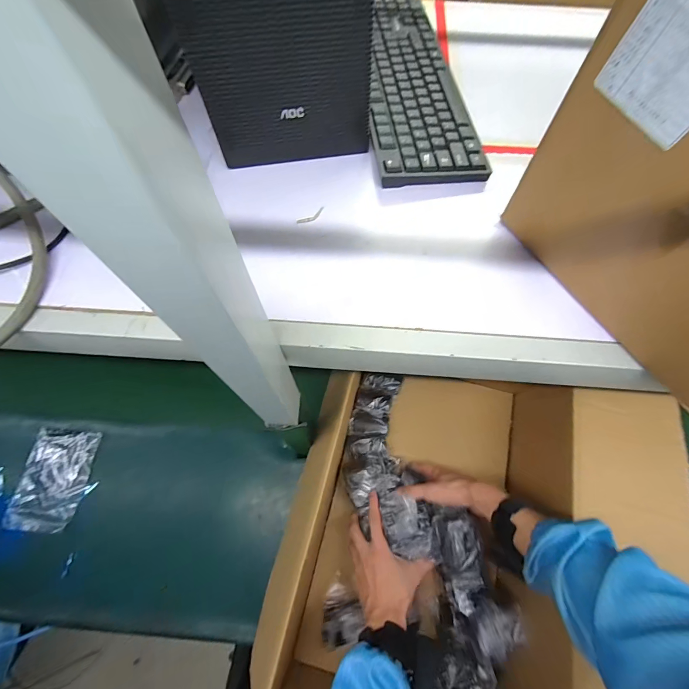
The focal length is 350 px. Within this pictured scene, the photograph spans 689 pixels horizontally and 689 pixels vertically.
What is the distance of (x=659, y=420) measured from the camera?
1.377ft

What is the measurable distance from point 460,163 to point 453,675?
65.8 cm

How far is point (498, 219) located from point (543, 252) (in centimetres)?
6.3

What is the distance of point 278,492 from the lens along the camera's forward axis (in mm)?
696

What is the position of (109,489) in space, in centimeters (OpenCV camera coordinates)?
(-46.9, 29.0, 70.8)

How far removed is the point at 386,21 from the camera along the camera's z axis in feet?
1.67

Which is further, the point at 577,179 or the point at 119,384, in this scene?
the point at 119,384

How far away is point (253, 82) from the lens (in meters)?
0.34

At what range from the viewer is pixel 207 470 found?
28.47 inches

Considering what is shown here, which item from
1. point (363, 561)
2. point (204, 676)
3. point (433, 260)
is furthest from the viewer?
point (204, 676)

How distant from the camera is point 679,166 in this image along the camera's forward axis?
0.706ft

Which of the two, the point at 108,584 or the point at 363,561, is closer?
the point at 363,561

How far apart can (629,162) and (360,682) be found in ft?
1.76

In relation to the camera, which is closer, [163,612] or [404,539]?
[404,539]

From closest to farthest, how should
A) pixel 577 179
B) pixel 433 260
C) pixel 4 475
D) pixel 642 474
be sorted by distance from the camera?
1. pixel 577 179
2. pixel 433 260
3. pixel 642 474
4. pixel 4 475

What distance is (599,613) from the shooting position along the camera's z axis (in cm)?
29.3

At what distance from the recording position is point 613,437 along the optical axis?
444 millimetres

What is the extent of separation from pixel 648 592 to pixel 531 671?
0.33m

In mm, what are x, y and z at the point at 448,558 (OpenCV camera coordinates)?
(151, 307, 494)

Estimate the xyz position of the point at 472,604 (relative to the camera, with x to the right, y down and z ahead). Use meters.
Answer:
(0.191, 0.384, 0.507)

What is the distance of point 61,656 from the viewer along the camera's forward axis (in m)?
1.17

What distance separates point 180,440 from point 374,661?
1.748 ft

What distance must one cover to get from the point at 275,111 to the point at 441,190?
0.20m
